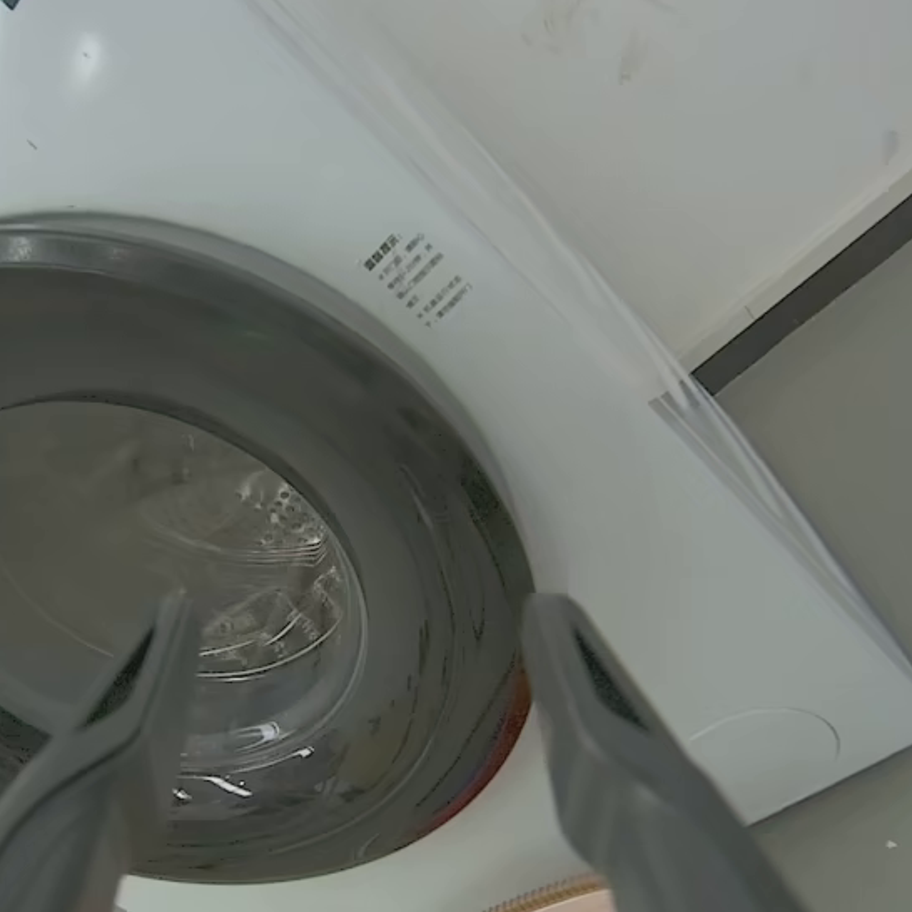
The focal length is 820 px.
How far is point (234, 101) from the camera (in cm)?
35.1
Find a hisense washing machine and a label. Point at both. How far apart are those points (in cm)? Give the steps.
Hisense washing machine: pixel (30, 339), depth ≈ 38.1 cm
Label: pixel (410, 264), depth ≈ 38.6 cm
Gap across the image ≈ 18.0 cm
Depth gap = 38.6 − 38.1 = 0.5 cm
Distance = √(gap across the image² + depth gap²) = √(18.0² + 0.5²) = 18.0 cm
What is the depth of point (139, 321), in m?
0.367
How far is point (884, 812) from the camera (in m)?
0.570
